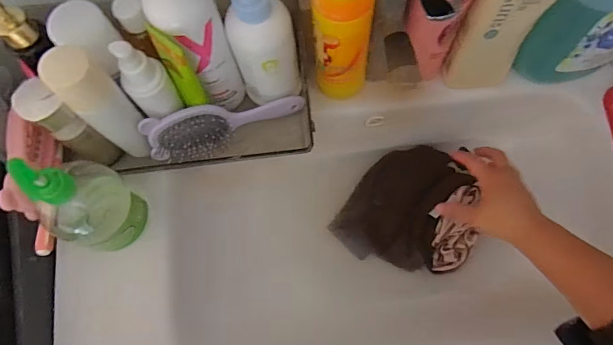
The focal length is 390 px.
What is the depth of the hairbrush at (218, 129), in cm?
45.2
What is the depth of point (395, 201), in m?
0.510
